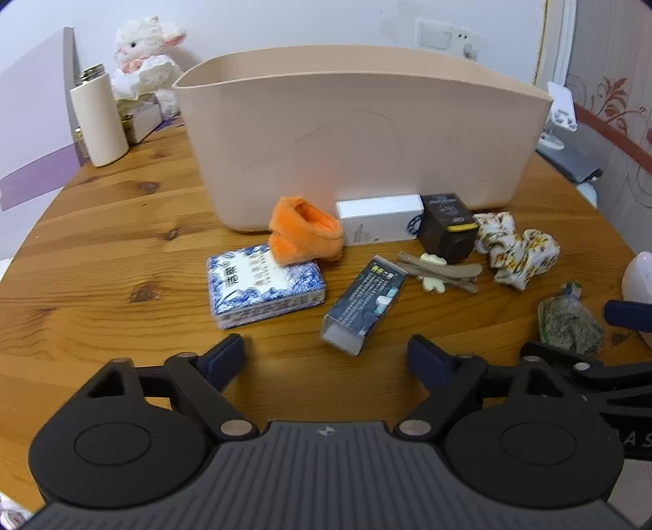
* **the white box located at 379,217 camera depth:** 20.1 cm
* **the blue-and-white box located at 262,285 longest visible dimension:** 6.4 cm
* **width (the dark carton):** 2.4 cm
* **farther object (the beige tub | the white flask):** the white flask
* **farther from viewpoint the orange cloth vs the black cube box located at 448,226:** the black cube box
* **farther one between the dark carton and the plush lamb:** the plush lamb
